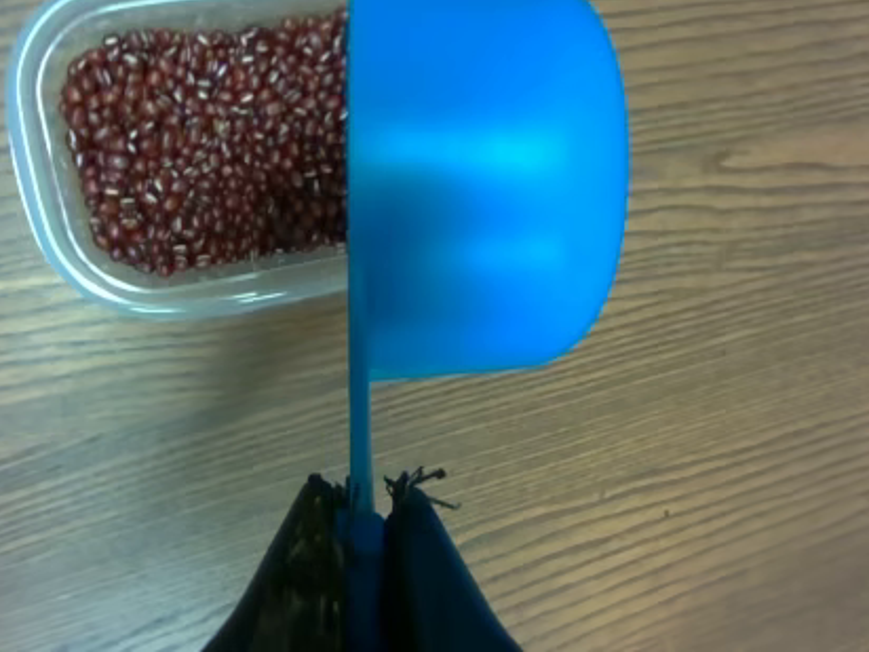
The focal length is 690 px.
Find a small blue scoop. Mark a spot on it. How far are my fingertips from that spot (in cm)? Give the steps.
Where the fingertips would meet: pixel (380, 520), depth ≈ 9.5 cm
Small blue scoop: pixel (484, 96), depth ≈ 9.8 cm
Ahead = object depth - fingertip depth = 9.8 - 9.5 = 0.3 cm
Right of the fingertips ≈ 1.5 cm
Down from the fingertips ≈ -6.0 cm
Distance = √(ahead² + right² + down²) = √(0.3² + 1.5² + (-6.0)²) = 6.2 cm
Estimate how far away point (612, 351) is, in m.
0.37
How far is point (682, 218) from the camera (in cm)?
37.1
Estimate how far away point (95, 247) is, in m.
0.25
